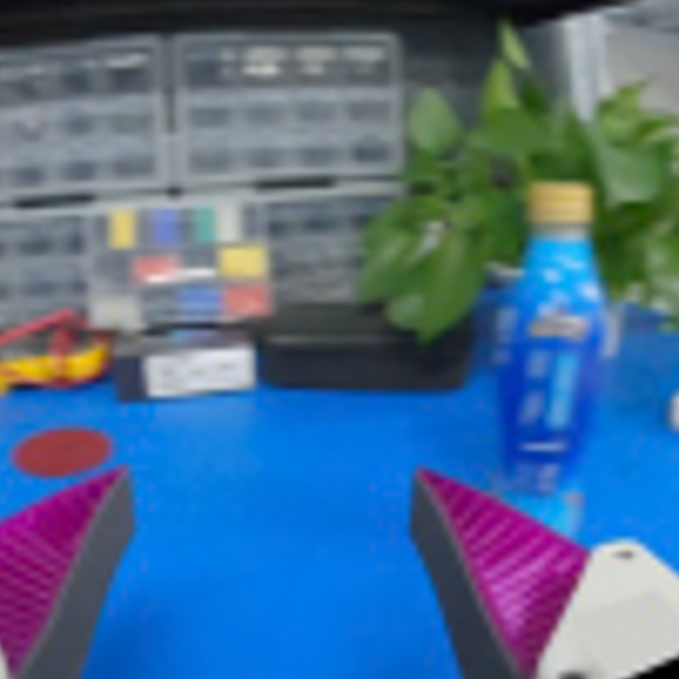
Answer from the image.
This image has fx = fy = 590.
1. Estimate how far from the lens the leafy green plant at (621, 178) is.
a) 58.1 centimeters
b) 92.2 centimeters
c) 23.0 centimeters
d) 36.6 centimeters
d
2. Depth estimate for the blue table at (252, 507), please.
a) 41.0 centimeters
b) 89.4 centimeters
a
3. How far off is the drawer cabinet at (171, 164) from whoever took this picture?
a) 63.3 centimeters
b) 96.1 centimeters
a
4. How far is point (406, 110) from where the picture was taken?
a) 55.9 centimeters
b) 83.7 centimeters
b
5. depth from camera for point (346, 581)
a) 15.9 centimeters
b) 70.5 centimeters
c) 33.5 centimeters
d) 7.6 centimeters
c
